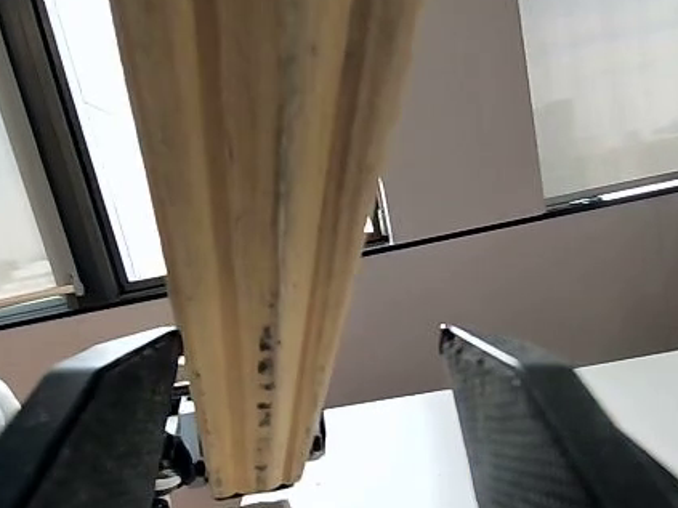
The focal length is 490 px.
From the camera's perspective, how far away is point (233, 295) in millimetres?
93

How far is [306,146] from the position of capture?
0.256 feet

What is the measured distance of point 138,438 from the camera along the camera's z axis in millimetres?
78

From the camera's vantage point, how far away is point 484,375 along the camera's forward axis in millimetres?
81

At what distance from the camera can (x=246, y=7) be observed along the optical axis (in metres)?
0.066

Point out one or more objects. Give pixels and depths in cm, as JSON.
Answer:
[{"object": "leg", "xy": [266, 138], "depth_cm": 7.7}]

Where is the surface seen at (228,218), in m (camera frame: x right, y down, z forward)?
(-0.019, -0.006, 0.084)

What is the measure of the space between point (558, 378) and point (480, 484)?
1.07 inches

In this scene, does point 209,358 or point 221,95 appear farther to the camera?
point 209,358

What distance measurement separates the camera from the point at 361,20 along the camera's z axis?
0.221 feet

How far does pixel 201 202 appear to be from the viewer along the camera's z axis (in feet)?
0.269

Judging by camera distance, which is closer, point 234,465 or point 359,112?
point 359,112

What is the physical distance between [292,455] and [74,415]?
83 millimetres

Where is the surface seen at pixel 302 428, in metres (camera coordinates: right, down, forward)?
(-0.010, 0.048, 0.128)

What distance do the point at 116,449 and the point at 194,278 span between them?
0.106ft

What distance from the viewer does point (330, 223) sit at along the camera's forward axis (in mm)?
88

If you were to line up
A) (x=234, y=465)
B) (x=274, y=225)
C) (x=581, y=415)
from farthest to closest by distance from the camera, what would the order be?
(x=234, y=465)
(x=274, y=225)
(x=581, y=415)

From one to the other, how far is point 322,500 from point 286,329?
0.572 metres
